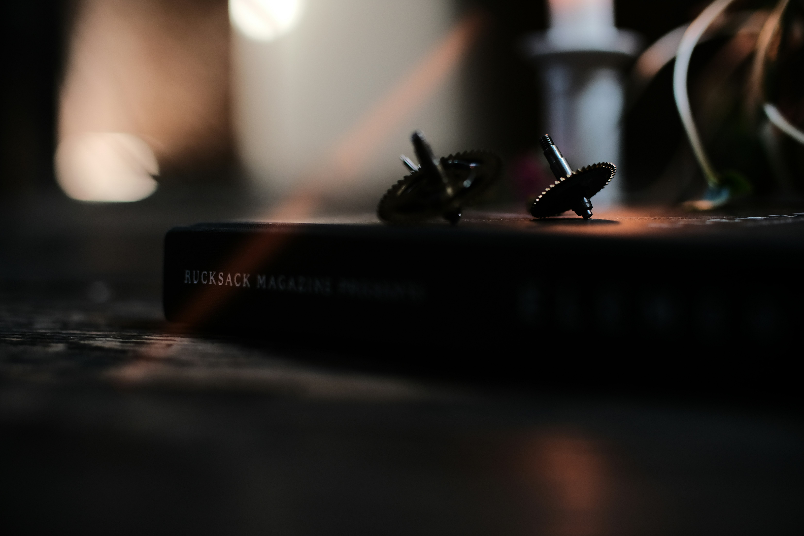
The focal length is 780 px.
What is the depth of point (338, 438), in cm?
11.5
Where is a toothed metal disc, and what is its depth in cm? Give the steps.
Position in the image: (438, 193)
Opposite edges: (379, 215), (501, 162)
Span in the image = √((501 - 379)² + (215 - 162)²) = 133 px
Actual span ≈ 2.8 cm
Depth = focal length · actual span / span in the image = 780 · 2.8 / 133 = 16.4 cm
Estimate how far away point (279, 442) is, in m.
0.11
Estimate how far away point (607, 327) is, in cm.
12.6
